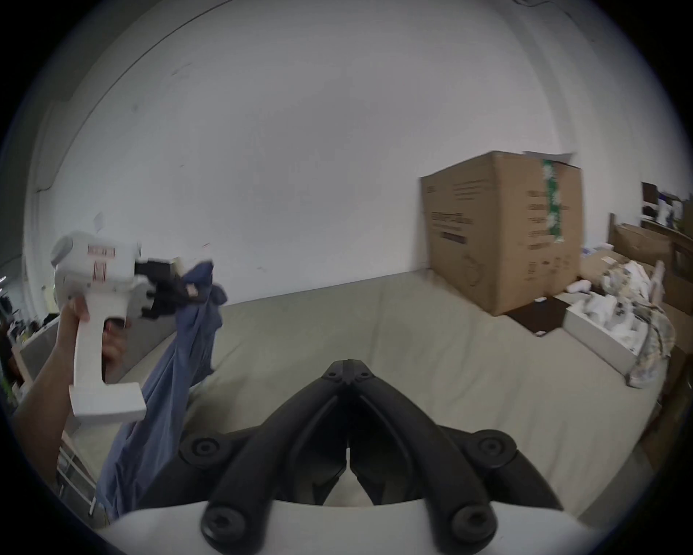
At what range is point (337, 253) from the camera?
110.2 centimetres

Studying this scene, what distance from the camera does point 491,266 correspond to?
0.516 metres

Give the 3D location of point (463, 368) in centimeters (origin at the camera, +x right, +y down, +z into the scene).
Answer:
(26.5, 20.6, 39.3)

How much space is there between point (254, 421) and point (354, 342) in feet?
1.147

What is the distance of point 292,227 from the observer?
1048 millimetres

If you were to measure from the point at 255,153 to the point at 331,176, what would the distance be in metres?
0.439

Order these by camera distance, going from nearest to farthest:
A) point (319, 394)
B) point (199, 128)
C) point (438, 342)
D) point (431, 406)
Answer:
point (319, 394), point (431, 406), point (438, 342), point (199, 128)

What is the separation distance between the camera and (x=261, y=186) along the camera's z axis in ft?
3.182

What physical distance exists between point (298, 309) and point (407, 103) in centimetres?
124.0

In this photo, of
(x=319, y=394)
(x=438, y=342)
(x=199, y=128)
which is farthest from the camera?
(x=199, y=128)

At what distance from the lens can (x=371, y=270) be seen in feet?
3.743

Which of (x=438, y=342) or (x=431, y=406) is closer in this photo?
(x=431, y=406)

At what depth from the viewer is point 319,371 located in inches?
19.31

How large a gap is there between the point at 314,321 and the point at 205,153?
3.725 feet

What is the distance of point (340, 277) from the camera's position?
1.142 m

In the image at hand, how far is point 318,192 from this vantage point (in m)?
1.002

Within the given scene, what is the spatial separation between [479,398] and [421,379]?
0.135 m

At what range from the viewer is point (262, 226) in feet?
3.393

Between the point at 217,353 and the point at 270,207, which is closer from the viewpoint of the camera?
the point at 217,353

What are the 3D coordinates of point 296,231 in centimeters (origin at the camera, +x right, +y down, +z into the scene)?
(-26.1, -24.0, 105.6)

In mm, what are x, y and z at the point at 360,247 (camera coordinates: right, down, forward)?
(74, -160, 1100)

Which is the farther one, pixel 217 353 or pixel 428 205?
pixel 428 205

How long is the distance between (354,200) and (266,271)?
617mm
